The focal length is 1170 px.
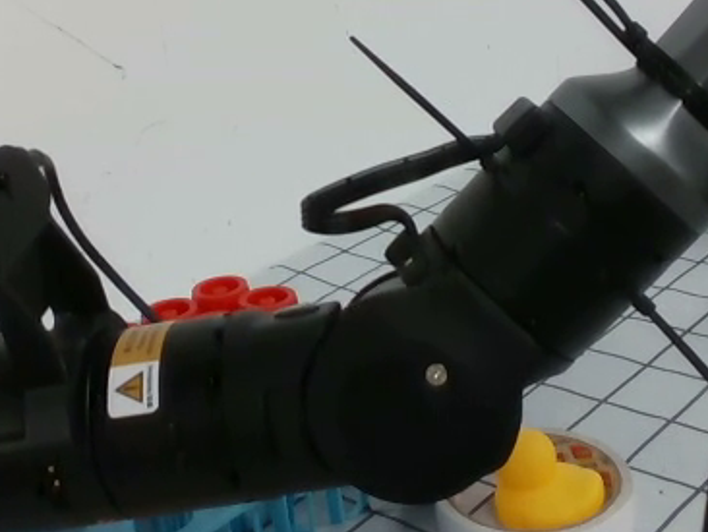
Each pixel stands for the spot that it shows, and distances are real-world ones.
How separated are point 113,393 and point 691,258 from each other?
56.7cm

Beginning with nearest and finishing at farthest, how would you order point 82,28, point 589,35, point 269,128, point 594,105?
point 594,105
point 82,28
point 269,128
point 589,35

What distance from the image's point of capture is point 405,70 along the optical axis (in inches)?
38.59

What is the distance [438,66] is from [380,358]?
691 millimetres

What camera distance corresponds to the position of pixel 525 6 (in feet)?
3.582

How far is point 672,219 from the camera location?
35.4 cm

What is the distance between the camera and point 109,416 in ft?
1.218

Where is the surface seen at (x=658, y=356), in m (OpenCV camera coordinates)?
(0.181, 0.054, 0.706)

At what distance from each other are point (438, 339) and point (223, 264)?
53.9cm

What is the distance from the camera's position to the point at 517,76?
3.658 feet

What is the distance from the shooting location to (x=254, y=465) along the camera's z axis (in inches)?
14.80

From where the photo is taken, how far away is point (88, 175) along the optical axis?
0.773m

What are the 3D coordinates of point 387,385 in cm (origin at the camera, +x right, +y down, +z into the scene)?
(1.0, 3.7, 36.2)

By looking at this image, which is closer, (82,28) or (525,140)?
(525,140)

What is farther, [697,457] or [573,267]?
[697,457]

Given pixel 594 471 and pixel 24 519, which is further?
pixel 594 471

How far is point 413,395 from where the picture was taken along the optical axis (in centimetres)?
36.2

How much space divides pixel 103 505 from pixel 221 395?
0.052 metres

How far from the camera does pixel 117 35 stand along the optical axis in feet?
2.505

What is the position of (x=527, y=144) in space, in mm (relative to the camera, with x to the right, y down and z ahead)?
(54, -38, 364)

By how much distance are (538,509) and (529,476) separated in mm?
15

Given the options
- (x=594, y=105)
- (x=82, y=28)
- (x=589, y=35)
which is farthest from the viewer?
(x=589, y=35)

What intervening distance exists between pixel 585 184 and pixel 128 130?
1.610 ft
